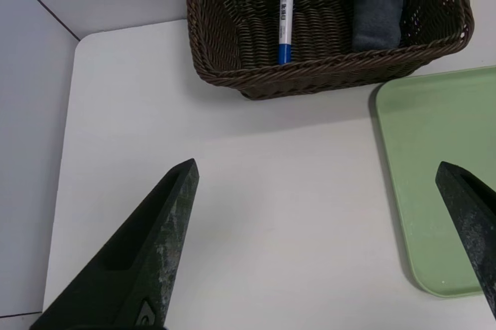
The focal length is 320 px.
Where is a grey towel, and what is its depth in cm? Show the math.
Position in the image: (375, 36)
Edges: (353, 25), (399, 25)
Size in pixels = 399 - 353 = 46 px
True size ~ 5.5 cm
Depth = focal length * true size / size in pixels = 320 * 5.5 / 46 = 38.3 cm
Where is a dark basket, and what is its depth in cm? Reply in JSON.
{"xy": [234, 25], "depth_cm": 45.4}
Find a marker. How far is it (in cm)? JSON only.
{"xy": [287, 21], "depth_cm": 39.8}
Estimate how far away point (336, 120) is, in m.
0.42
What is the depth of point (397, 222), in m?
0.37
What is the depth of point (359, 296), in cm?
34.7
